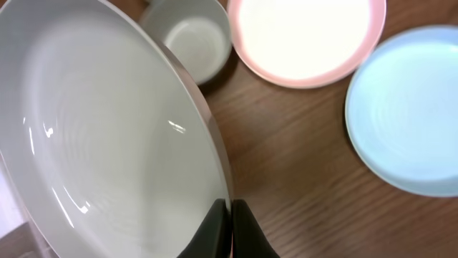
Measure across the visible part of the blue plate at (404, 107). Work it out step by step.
Real size ≈ 18.0 cm
Edges: (401, 33), (401, 188)
Size in pixels = 188 - 33 = 155 px
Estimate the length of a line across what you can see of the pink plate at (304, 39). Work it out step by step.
Real size ≈ 17.1 cm
Edges: (234, 44), (376, 44)
Size in pixels = 376 - 234 = 142 px
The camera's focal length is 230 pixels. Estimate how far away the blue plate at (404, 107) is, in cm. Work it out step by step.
Distance from the camera = focal length · real size / size in pixels = 230 · 18.0 / 155 = 26.7 cm
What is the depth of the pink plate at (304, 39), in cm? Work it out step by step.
Distance from the camera = focal length · real size / size in pixels = 230 · 17.1 / 142 = 27.7 cm
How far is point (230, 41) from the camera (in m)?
0.295
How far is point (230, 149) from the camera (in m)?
0.306
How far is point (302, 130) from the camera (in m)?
0.291
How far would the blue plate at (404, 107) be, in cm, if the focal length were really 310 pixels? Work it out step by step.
Distance from the camera = focal length · real size / size in pixels = 310 · 18.0 / 155 = 36.0 cm
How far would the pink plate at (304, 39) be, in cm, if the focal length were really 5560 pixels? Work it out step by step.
Distance from the camera = focal length · real size / size in pixels = 5560 · 17.1 / 142 = 669.5 cm
